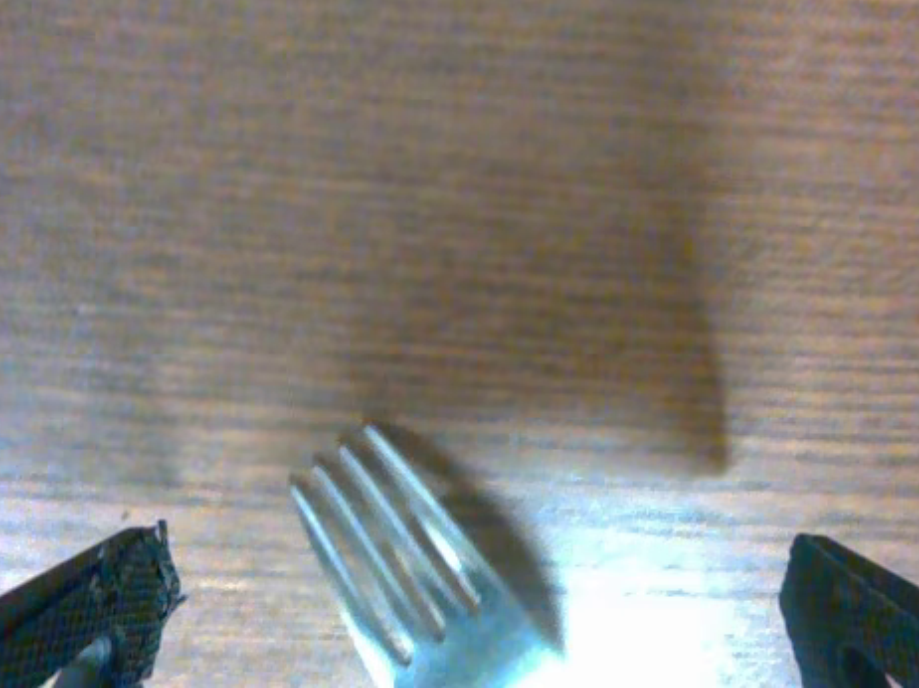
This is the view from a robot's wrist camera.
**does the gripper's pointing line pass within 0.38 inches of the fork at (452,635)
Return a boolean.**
False

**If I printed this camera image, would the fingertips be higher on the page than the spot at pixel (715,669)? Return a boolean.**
True

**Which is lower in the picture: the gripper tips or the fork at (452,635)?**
The fork at (452,635)

